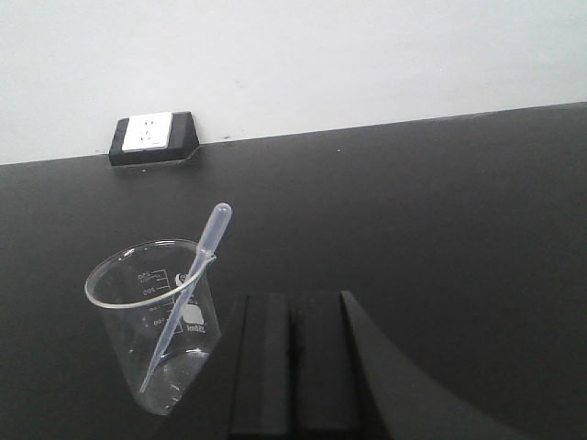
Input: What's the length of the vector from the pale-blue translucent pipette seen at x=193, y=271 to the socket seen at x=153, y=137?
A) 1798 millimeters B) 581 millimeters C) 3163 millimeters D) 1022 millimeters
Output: B) 581 millimeters
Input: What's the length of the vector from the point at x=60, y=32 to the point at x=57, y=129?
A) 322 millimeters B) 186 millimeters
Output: B) 186 millimeters
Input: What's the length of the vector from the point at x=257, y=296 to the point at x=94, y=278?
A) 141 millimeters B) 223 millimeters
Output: B) 223 millimeters
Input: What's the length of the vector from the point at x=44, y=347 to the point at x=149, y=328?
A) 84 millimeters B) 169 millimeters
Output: B) 169 millimeters
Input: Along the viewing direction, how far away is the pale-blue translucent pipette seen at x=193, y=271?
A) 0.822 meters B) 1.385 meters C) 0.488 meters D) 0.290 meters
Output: D) 0.290 meters
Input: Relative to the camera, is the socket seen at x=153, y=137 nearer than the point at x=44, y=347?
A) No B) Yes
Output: A) No
